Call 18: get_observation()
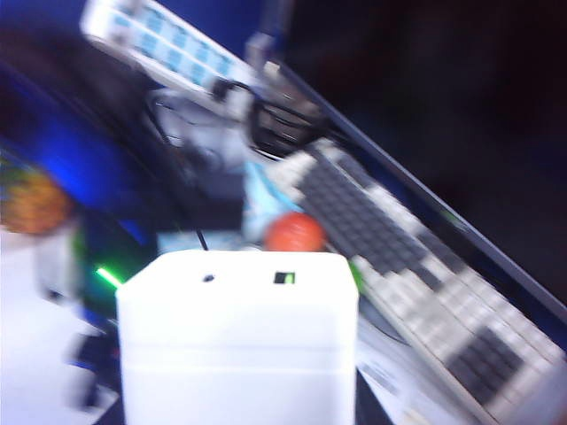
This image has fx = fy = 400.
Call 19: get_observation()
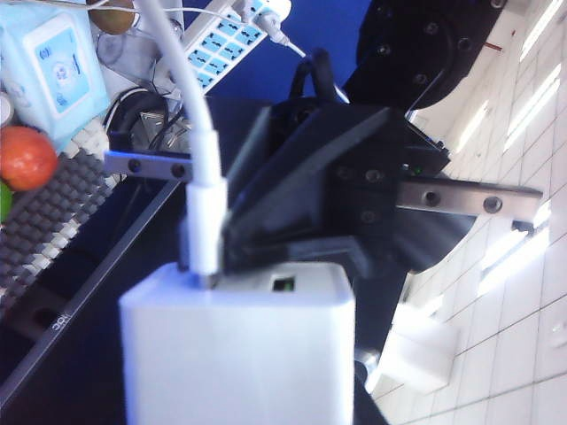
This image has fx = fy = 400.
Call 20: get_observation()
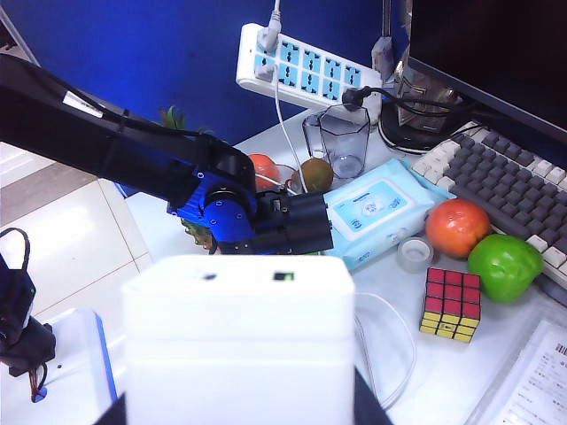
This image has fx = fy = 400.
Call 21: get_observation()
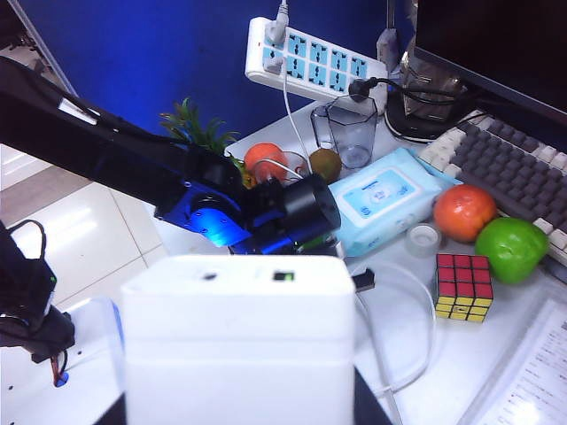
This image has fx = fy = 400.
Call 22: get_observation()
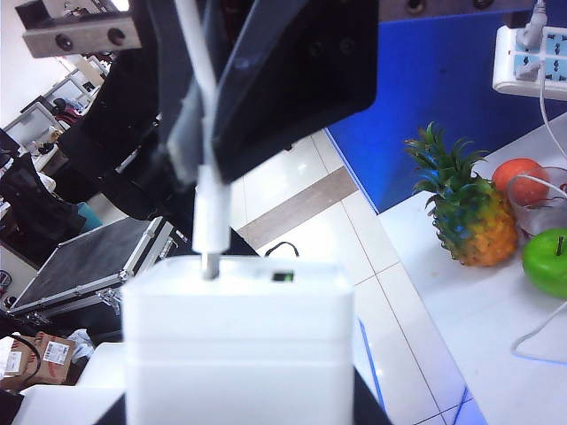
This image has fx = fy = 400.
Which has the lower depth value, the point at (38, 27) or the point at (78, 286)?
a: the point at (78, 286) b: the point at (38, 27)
b
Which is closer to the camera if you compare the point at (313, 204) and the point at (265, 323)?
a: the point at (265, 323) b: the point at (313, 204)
a
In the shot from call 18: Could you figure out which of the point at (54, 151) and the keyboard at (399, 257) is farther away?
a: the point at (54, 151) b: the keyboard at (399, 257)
b
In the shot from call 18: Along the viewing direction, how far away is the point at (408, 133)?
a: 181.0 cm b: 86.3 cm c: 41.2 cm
c
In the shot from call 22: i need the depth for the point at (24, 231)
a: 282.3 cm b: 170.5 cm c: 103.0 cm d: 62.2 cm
a
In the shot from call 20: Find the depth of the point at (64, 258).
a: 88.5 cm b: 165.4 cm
b
